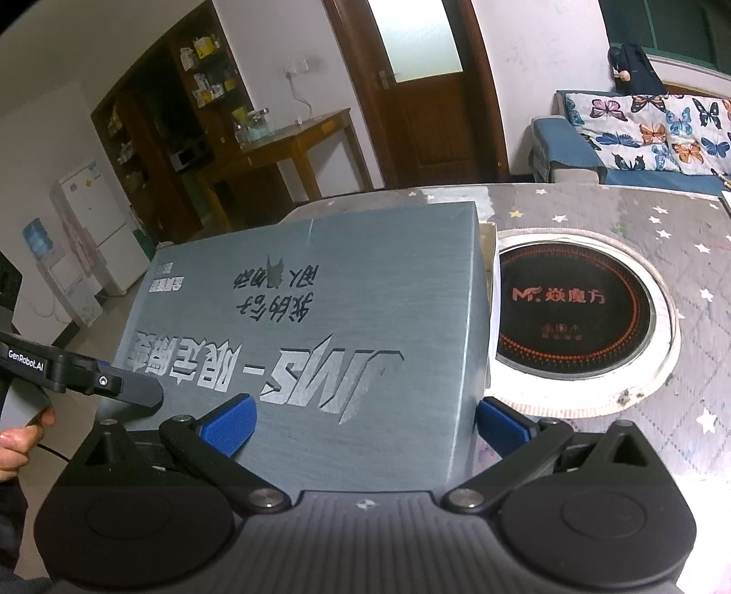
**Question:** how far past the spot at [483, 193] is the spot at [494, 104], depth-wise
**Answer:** 1.008 metres

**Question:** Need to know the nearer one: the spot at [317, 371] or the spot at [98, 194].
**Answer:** The spot at [317, 371]

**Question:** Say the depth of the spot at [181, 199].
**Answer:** 3.223 metres

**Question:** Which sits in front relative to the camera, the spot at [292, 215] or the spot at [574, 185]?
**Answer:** The spot at [574, 185]

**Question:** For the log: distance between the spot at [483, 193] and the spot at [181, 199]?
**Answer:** 3.650 metres

